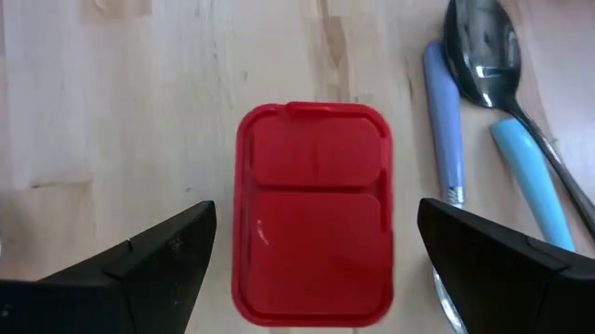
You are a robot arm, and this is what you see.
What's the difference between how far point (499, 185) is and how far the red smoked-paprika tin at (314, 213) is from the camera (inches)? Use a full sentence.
The camera's distance to point (499, 185) is greater than its distance to the red smoked-paprika tin at (314, 213) by 3.3 in.
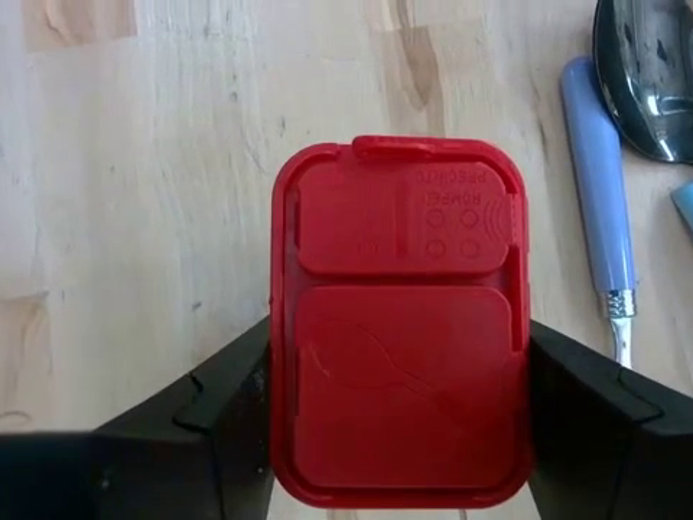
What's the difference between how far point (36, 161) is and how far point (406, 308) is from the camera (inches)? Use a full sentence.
The camera's distance to point (36, 161) is greater than its distance to point (406, 308) by 3.7 in.
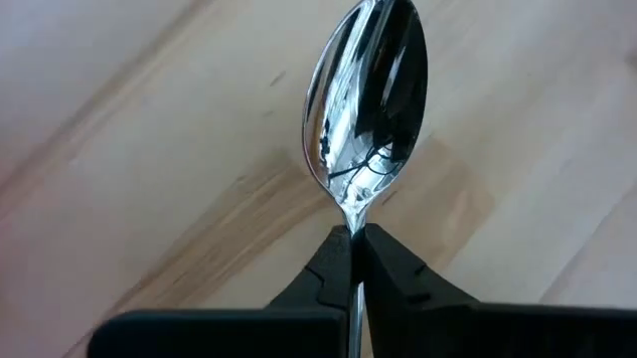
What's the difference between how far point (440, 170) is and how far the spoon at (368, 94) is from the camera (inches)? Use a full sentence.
The camera's distance to point (440, 170) is greater than its distance to the spoon at (368, 94) by 1.3 in.
